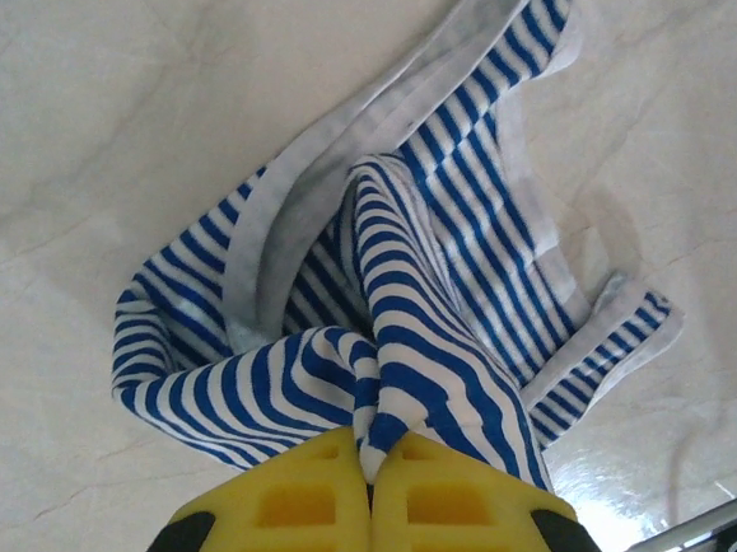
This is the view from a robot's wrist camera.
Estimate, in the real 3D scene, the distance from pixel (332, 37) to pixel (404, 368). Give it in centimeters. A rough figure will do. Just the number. 14
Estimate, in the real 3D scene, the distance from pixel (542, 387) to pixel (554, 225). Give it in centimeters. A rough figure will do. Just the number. 9
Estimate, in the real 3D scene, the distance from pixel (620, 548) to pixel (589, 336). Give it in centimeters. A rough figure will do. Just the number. 22
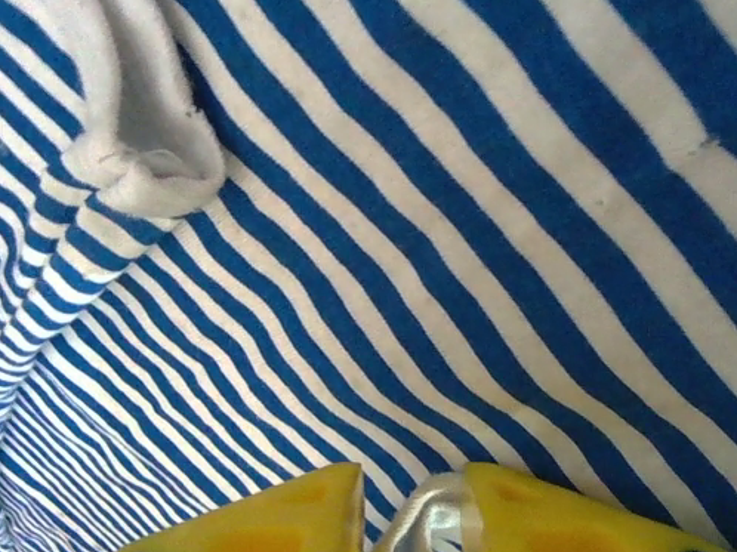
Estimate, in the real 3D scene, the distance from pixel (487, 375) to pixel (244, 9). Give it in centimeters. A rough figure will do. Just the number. 6
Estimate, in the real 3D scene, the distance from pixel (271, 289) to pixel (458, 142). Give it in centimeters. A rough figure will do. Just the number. 4
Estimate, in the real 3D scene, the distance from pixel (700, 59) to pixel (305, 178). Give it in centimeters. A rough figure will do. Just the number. 5
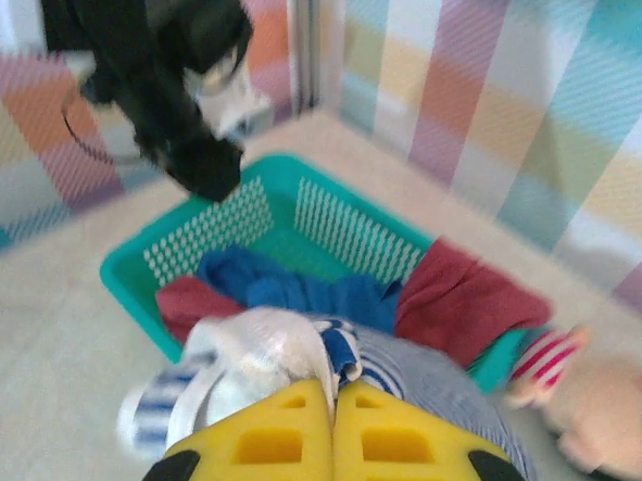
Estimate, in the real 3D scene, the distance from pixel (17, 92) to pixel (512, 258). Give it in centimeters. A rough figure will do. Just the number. 66
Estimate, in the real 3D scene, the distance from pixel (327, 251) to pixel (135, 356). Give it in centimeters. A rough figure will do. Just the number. 25
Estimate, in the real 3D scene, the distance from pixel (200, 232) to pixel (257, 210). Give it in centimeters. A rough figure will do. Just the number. 9
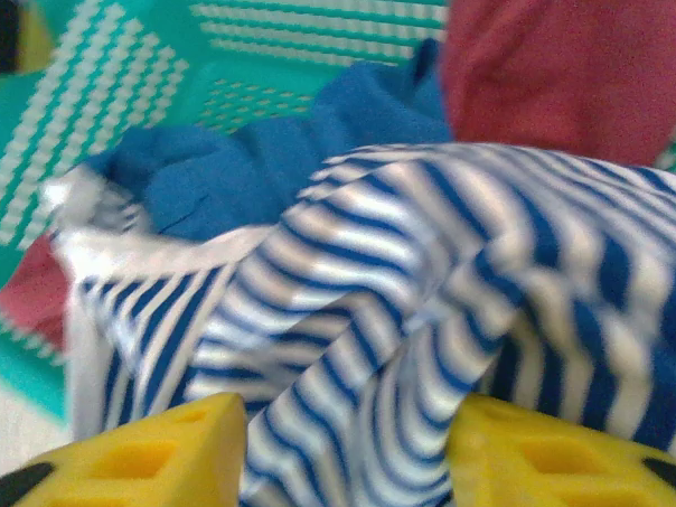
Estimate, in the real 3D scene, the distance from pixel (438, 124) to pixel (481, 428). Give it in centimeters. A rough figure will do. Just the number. 15
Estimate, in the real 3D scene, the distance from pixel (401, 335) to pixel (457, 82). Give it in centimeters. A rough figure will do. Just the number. 15
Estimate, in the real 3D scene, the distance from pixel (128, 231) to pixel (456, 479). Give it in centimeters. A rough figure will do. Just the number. 16
